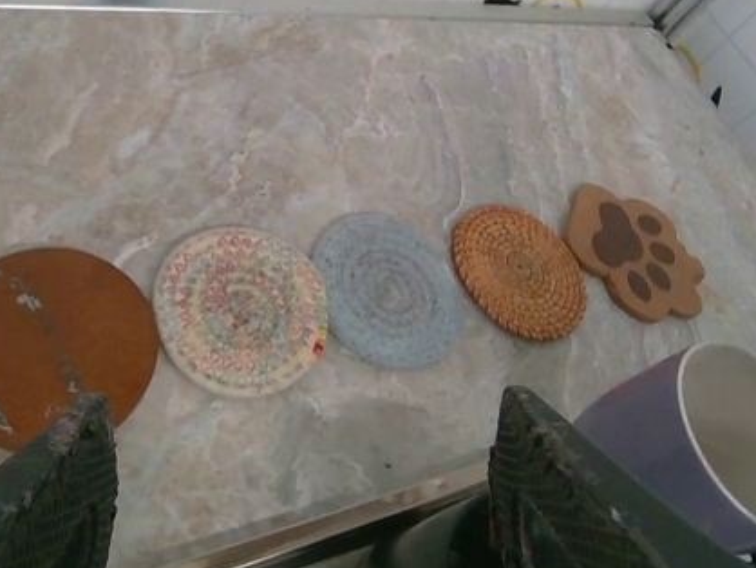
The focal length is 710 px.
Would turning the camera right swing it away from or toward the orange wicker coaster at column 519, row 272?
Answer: toward
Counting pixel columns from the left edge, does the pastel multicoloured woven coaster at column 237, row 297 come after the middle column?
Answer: no
